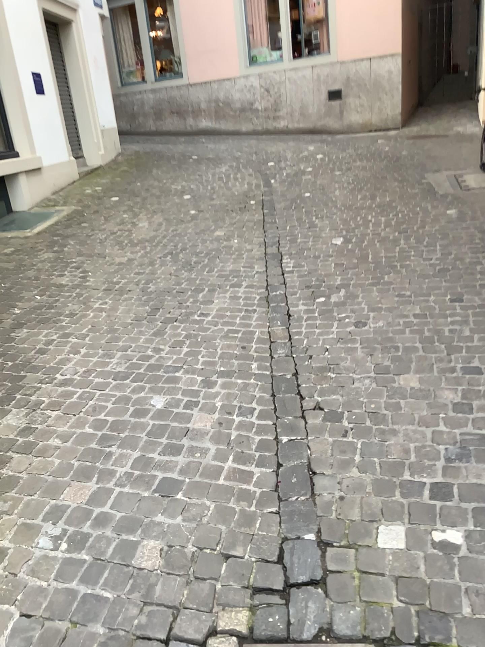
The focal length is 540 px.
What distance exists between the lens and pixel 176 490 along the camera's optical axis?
6.87 feet

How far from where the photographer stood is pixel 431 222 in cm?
466

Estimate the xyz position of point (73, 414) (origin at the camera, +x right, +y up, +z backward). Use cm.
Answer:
(-81, -47, -259)

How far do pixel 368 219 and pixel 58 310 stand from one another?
289 centimetres

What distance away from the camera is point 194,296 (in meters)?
3.84

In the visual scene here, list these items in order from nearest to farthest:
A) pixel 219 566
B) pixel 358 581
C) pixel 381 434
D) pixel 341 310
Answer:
pixel 358 581 < pixel 219 566 < pixel 381 434 < pixel 341 310

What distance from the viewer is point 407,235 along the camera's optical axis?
4480 mm

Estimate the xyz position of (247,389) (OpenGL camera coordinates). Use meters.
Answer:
(0.03, -0.37, -2.69)

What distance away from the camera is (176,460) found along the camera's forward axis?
2252mm

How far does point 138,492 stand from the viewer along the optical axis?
2.09 metres

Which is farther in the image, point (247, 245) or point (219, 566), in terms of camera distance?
point (247, 245)

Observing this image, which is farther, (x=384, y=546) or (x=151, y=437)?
(x=151, y=437)

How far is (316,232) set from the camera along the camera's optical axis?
16.0 ft

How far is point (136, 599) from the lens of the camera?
1.68 m

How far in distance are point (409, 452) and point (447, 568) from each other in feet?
1.76

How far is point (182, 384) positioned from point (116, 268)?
2021 millimetres

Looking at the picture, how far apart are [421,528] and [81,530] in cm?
120

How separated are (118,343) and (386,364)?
5.10 ft

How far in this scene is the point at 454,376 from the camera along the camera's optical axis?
2555 mm

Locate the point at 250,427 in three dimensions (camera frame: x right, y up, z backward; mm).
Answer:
(39, -500, -2420)

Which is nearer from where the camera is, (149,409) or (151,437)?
(151,437)

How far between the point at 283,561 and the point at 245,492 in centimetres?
34

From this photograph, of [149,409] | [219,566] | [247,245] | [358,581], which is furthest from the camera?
[247,245]
